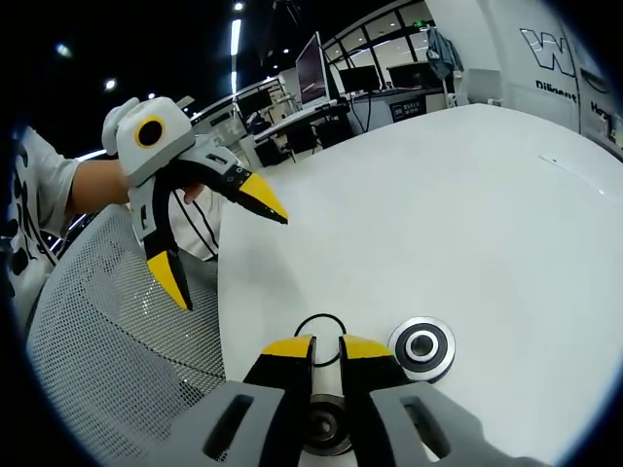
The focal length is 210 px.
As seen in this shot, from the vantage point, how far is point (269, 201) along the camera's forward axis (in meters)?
0.155

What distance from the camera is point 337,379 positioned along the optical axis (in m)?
0.114

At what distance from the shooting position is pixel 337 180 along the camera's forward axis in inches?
13.46

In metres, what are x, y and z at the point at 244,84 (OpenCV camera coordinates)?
(-1.657, -3.401, 3.360)

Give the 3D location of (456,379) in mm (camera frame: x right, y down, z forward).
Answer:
(83, 86, 83)

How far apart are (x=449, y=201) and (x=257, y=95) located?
3.603 m

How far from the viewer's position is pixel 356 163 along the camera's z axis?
0.373 m

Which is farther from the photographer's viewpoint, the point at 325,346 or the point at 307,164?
the point at 307,164

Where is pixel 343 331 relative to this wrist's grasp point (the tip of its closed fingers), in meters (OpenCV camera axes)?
(0.013, 0.006, 0.016)

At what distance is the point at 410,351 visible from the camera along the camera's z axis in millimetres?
95

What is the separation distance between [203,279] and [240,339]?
12.0 centimetres

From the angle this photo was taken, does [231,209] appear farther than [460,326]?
Yes

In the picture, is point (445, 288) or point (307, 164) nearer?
point (445, 288)

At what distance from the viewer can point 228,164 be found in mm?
160

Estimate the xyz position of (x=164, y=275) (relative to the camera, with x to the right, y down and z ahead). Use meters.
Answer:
(-0.111, 0.026, 0.116)

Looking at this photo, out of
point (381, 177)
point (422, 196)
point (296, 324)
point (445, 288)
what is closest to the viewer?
point (445, 288)

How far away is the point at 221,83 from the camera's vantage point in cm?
309.4

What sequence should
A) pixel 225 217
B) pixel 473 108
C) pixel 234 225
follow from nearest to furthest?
pixel 234 225 < pixel 225 217 < pixel 473 108

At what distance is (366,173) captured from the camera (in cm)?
32.6

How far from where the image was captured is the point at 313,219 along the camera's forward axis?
27.2 cm

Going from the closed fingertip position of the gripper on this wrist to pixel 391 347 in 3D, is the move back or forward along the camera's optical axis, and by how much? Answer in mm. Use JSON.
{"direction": "back", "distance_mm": 22}

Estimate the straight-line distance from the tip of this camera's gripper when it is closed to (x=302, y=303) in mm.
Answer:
54

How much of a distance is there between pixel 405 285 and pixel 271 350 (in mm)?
115

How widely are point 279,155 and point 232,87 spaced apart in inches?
87.65

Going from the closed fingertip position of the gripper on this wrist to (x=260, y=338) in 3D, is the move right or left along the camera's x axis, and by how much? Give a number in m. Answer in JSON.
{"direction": "left", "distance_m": 0.056}

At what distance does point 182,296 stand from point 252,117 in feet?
11.857

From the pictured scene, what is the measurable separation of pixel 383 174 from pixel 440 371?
0.284 m
